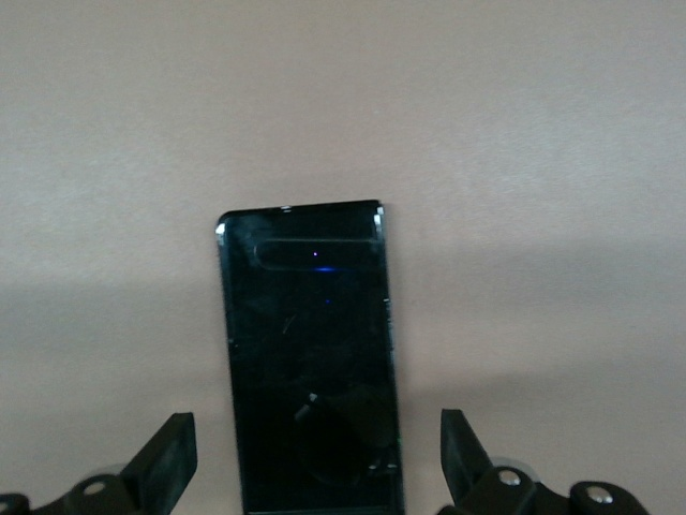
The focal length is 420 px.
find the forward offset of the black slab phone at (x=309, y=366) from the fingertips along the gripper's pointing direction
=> 2 centimeters
